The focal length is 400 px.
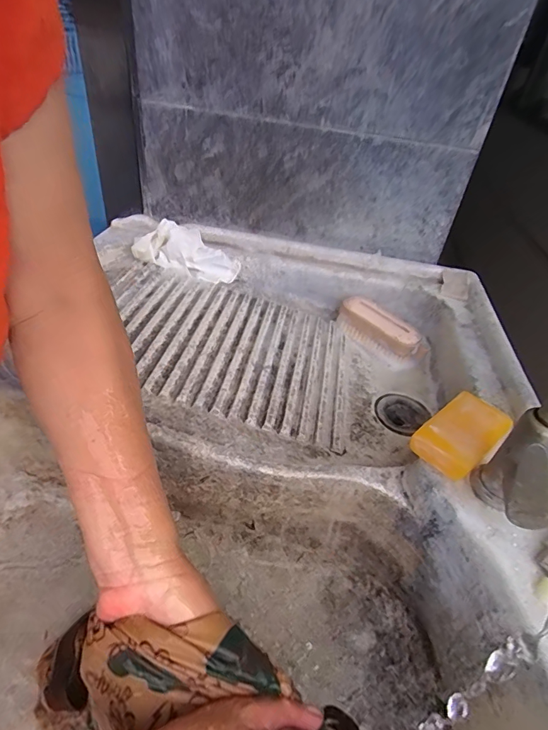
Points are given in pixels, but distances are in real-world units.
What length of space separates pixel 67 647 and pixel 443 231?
664 mm

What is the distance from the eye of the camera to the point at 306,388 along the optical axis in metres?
0.48

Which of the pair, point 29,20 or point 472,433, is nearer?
point 29,20

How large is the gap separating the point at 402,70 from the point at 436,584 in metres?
0.57

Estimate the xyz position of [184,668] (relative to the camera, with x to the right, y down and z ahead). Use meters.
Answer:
(-0.054, 0.185, 0.246)

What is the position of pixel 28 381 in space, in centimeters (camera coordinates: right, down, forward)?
(-17.0, 1.1, 28.0)

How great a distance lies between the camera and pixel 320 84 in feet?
1.70

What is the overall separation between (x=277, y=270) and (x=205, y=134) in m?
0.21

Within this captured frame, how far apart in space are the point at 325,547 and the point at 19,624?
0.30 m

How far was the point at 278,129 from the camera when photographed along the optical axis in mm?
555

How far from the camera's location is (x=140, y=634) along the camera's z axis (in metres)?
0.25

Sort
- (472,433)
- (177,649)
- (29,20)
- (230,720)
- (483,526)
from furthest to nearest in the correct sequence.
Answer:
(472,433), (483,526), (177,649), (230,720), (29,20)

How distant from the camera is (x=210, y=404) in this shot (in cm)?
42.8

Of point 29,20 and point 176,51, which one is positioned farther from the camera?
point 176,51

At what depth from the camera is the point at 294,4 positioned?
1.565ft

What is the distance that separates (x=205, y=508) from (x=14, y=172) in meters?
0.34

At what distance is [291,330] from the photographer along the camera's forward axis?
1.853 ft

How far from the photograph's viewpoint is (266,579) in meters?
0.42

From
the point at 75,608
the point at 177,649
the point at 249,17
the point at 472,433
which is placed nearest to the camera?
the point at 177,649

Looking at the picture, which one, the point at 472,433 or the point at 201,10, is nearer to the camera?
the point at 472,433

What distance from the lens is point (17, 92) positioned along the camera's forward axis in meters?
0.19

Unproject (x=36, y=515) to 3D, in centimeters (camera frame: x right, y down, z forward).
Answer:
(-25.2, 16.0, 42.9)

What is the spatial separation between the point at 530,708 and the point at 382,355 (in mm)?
387
